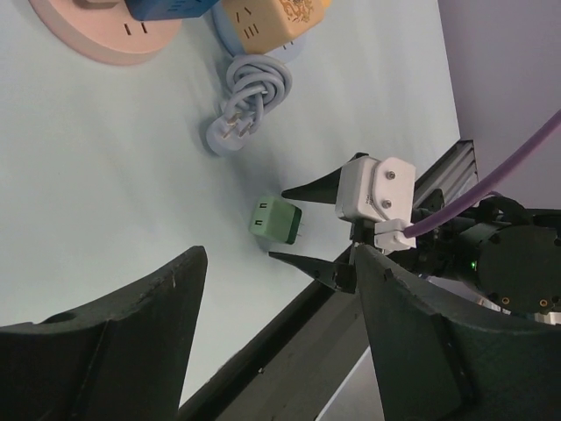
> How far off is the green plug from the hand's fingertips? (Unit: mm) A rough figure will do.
201 mm.
